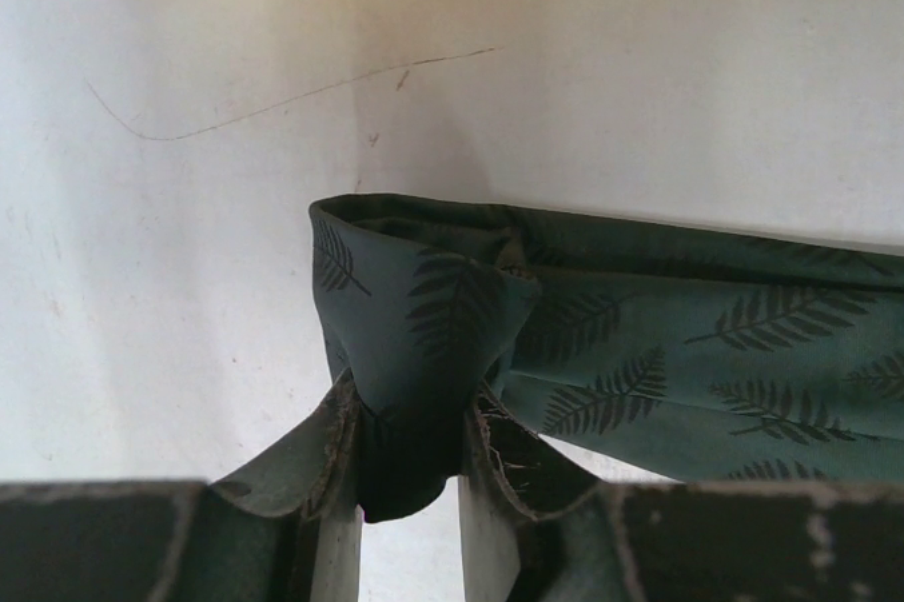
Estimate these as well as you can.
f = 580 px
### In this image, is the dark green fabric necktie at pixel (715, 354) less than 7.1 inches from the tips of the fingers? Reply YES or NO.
YES

